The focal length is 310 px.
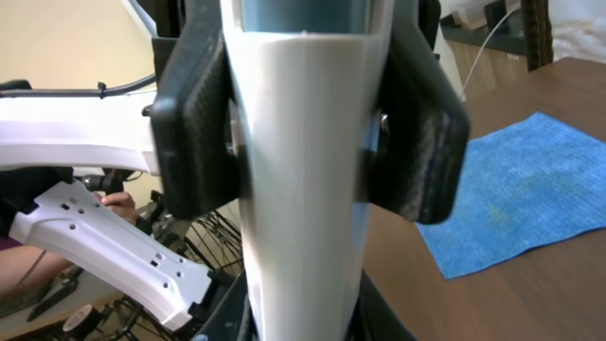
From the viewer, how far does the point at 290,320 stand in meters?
0.065

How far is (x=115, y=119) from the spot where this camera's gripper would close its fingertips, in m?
0.220

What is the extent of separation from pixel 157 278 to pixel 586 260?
48.5 cm

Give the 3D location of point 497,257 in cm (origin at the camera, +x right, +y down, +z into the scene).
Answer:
(25.9, 11.1, 40.7)

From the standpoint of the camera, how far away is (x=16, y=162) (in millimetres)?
260

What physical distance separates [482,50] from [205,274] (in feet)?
4.078

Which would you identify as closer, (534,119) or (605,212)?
(605,212)

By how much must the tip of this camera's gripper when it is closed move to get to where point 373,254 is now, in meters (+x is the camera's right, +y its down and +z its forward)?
(0.121, 0.103, 0.425)

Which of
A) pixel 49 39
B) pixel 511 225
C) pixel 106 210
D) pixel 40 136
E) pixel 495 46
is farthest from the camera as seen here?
pixel 49 39

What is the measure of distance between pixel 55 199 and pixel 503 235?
0.541 metres

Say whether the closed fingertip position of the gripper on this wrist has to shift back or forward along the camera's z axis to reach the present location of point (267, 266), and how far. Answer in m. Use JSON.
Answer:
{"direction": "back", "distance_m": 0.035}

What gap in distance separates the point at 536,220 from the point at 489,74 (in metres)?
0.917

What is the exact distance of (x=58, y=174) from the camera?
313mm

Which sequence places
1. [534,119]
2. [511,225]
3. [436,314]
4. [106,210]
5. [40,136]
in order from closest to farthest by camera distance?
[40,136] → [106,210] → [436,314] → [511,225] → [534,119]

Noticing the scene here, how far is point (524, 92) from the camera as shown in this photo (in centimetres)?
69.9

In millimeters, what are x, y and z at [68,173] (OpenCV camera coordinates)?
(-243, 1, 321)

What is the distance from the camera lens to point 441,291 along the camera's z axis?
1.343 feet

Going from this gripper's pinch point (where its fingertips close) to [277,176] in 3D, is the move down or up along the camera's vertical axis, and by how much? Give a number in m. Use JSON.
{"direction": "up", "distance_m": 0.034}

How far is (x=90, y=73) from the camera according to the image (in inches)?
51.16

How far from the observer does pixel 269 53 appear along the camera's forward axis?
1.78 inches

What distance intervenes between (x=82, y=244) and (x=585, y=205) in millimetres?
605

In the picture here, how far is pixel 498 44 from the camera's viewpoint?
1017 millimetres

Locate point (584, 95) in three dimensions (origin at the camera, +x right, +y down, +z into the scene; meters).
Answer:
(0.543, -0.149, 0.592)

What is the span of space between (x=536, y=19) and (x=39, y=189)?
1.043 m

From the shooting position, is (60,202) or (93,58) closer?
(60,202)

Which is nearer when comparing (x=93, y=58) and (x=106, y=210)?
(x=106, y=210)

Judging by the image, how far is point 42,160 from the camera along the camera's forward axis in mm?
259
